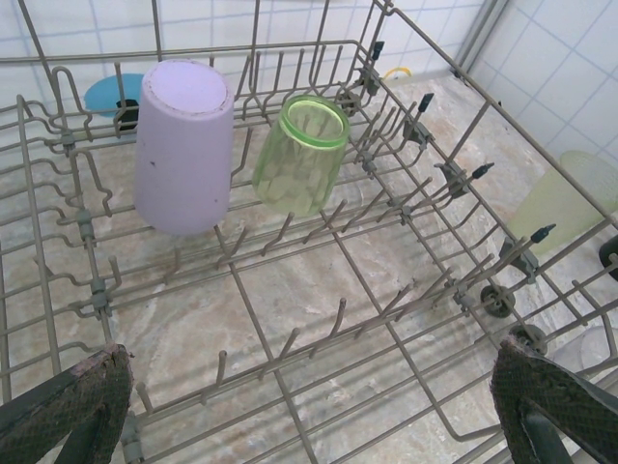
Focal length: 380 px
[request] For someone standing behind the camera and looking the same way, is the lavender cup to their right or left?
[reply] left
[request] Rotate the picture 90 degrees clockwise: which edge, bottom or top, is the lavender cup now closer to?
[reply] top
